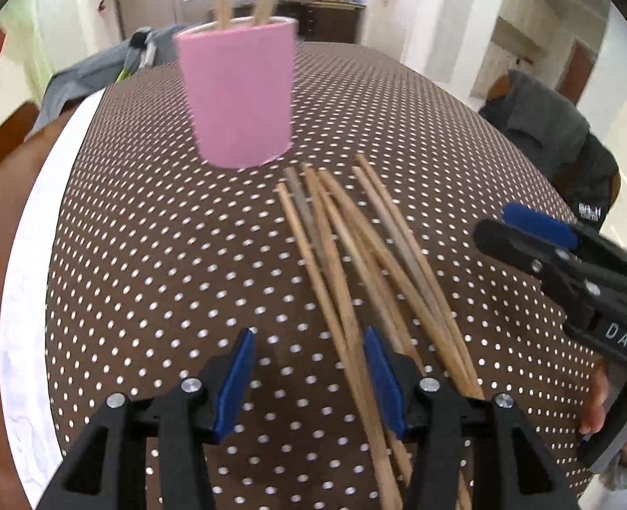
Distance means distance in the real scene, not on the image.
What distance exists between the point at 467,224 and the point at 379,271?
3.67 inches

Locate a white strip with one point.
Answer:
(25,258)

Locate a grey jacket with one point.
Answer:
(544, 124)

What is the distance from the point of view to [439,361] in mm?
126

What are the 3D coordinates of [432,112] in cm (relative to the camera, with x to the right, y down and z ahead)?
(15.5, -18.6, 28.6)

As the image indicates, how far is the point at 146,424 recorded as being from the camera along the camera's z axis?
57 mm

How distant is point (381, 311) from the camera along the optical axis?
135 mm

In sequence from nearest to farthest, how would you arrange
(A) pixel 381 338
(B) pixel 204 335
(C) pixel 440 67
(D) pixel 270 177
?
1. (A) pixel 381 338
2. (B) pixel 204 335
3. (D) pixel 270 177
4. (C) pixel 440 67

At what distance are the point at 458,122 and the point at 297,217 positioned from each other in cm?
28.2

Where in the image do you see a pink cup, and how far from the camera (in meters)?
(239,102), 0.146 meters

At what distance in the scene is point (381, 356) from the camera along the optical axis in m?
0.09

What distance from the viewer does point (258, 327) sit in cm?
12.9

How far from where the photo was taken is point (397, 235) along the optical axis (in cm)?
16.4

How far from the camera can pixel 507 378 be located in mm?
120

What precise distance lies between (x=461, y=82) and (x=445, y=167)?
11.487 ft

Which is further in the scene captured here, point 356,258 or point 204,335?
point 356,258

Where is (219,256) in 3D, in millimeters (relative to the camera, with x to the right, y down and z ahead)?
(-55, 1, 149)

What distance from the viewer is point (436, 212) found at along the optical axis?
0.18 m

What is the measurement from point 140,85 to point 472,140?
50.4 cm

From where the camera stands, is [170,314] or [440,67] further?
[440,67]
